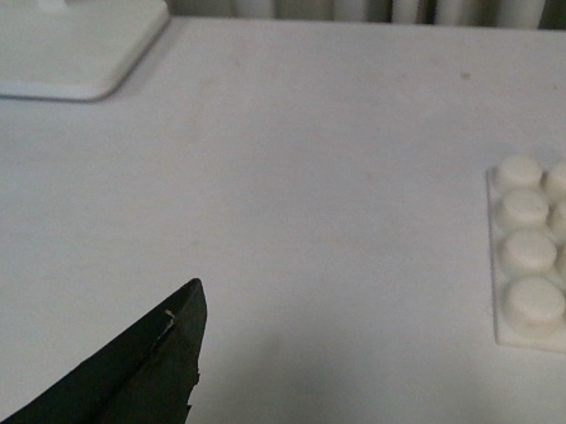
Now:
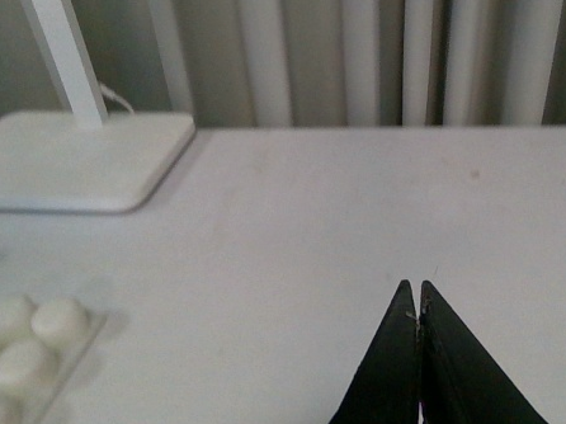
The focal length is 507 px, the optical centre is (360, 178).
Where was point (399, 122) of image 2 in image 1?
[388, 20]
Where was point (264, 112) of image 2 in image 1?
[245, 3]
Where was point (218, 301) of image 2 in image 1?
[192, 193]
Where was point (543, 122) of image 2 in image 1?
[540, 27]
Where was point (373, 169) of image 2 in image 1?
[359, 66]
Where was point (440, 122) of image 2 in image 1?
[432, 21]
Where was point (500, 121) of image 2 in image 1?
[495, 23]
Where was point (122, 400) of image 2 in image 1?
[91, 285]
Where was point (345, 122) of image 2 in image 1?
[331, 17]
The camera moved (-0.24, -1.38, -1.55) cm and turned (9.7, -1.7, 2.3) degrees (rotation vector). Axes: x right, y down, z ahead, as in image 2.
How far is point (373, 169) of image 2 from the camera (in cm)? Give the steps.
In image 1: (359, 66)
Lens distortion: small
Corrected for the turn = (359, 66) rotated by (-9.7, 1.7, -2.3) degrees = (371, 153)
Disparity in y = 153 − 169 = -16 px
Pixels from centre = 153 − 178 = -25 px
Depth = (focal length × move down − pixels from centre × move ahead) ÷ disparity = (507 × (-1.38) − (-25) × (-1.55)) ÷ (-16) = (-699.66 − 38.75) ÷ (-16) = -738.41 ÷ (-16) = 46.2 cm
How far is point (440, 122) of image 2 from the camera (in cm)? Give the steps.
In image 1: (432, 21)
Lens distortion: small
Corrected for the turn = (432, 21) rotated by (-9.7, 1.7, -2.3) degrees = (440, 108)
Disparity in y = 108 − 122 = -14 px
Pixels from centre = 108 − 178 = -70 px
Depth = (focal length × move down − pixels from centre × move ahead) ÷ disparity = (507 × (-1.38) − (-70) × (-1.55)) ÷ (-14) = (-699.66 − 108.5) ÷ (-14) = -808.16 ÷ (-14) = 57.7 cm
